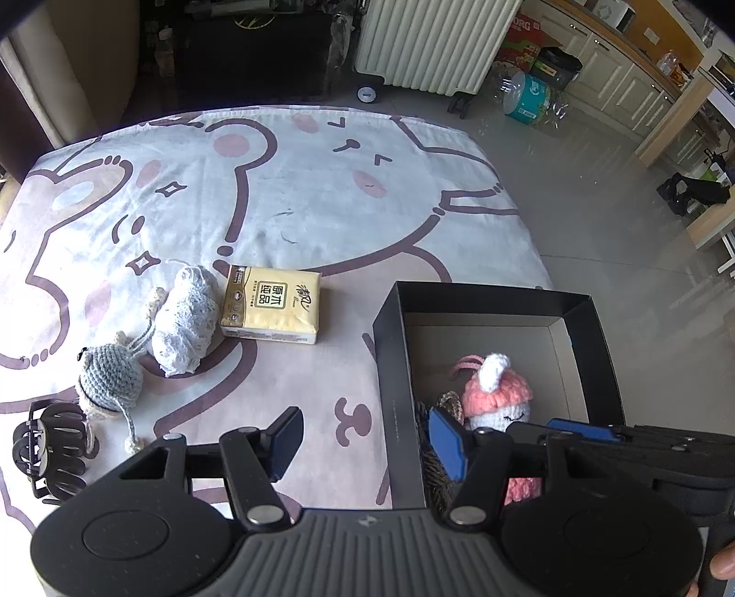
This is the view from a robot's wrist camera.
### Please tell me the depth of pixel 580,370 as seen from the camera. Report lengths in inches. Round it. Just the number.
11

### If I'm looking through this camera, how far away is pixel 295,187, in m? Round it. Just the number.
0.33

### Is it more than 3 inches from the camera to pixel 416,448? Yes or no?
Yes

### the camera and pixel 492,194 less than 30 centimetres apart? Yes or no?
No

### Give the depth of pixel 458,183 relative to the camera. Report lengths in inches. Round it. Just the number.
15

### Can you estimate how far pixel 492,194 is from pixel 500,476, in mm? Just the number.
420

